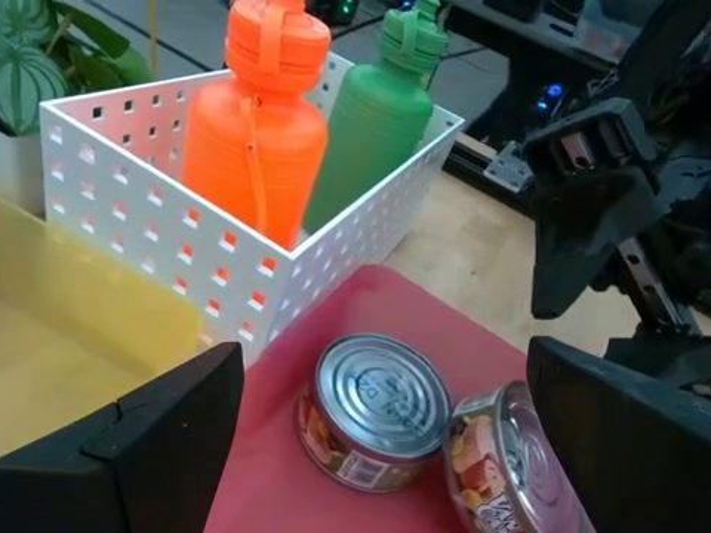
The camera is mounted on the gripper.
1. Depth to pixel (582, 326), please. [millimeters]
~457mm
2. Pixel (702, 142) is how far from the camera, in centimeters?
~27.3cm
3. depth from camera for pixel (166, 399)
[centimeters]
~7.4cm
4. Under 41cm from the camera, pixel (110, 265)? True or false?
True
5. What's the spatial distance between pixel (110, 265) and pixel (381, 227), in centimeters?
~16.4cm
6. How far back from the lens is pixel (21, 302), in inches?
~10.4in
